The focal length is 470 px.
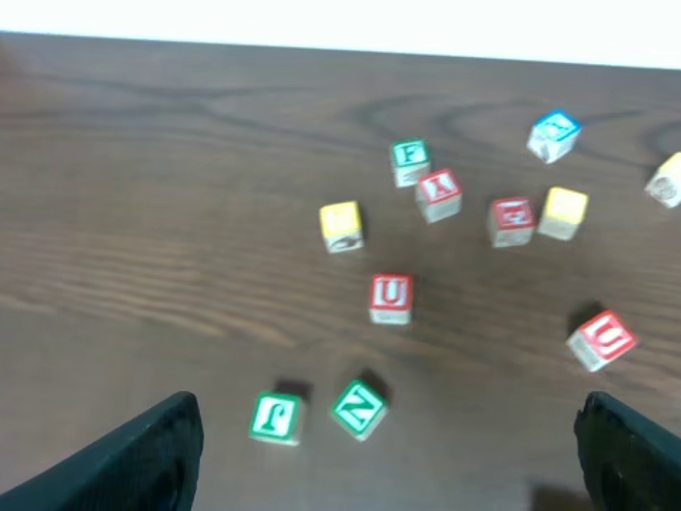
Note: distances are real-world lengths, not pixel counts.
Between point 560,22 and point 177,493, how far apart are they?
52.3 cm

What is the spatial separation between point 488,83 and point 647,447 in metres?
0.48

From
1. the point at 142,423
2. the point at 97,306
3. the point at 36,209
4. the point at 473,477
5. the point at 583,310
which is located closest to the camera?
the point at 142,423

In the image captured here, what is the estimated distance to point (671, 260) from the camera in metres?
0.36

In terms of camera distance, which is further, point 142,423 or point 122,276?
point 122,276

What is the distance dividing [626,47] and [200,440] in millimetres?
545

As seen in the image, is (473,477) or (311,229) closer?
(473,477)

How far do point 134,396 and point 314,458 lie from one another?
154mm

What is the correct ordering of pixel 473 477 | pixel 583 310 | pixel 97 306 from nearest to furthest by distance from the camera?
pixel 473 477
pixel 583 310
pixel 97 306

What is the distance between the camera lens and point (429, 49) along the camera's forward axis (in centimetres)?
51.4

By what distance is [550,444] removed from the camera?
31.8 cm

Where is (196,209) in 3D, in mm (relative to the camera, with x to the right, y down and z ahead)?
(-137, -45, 461)

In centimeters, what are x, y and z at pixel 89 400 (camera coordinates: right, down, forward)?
(-19.9, 11.6, 38.8)

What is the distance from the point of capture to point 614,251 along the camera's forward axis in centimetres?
37.6

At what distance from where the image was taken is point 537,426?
0.33 m

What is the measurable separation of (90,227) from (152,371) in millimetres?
168

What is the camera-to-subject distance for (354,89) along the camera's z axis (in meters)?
0.51

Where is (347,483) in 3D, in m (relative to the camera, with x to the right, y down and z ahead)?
(0.006, 0.162, 0.330)

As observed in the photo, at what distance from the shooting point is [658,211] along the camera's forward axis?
1.267 feet

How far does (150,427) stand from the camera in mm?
84

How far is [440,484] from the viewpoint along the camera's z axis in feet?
1.05
